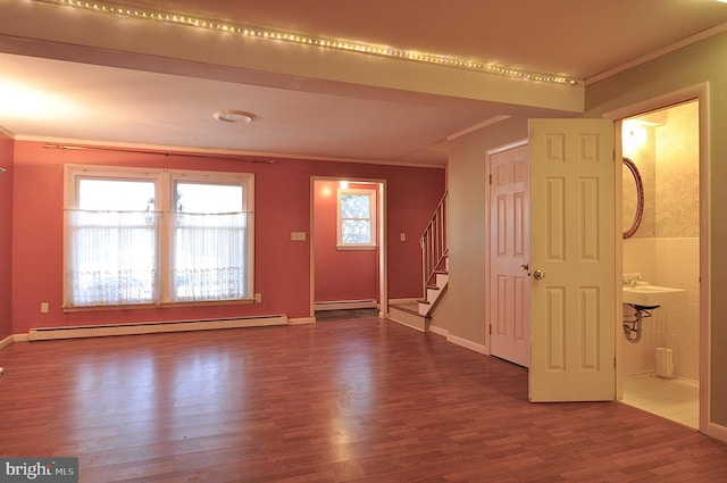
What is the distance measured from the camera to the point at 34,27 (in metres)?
2.19

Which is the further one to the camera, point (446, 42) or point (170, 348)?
point (170, 348)

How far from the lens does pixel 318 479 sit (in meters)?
2.15

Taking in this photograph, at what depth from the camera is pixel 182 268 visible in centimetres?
588

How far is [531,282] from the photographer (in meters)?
3.19

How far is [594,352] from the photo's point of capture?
127 inches

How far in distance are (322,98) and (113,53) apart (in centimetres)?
182

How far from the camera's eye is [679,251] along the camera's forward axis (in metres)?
3.81

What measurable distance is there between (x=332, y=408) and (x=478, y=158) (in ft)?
10.2

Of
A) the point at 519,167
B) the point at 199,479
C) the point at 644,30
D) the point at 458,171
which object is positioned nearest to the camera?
the point at 199,479

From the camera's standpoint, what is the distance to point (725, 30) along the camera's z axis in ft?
8.38

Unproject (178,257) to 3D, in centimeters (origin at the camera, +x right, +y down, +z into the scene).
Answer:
(-252, 22, 586)

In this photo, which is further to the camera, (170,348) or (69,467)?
(170,348)

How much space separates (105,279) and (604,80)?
5904 mm

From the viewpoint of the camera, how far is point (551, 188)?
321 centimetres

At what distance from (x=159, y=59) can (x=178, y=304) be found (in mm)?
4163

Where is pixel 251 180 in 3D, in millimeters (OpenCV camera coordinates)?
(-1634, -896, 6262)

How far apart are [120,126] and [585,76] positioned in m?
4.72

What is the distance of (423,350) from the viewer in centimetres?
479

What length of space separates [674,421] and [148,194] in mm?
6076

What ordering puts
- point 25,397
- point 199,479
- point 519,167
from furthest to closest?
point 519,167 → point 25,397 → point 199,479

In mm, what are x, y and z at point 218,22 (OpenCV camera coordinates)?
(-837, -1266, 2477)

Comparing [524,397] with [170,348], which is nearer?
[524,397]
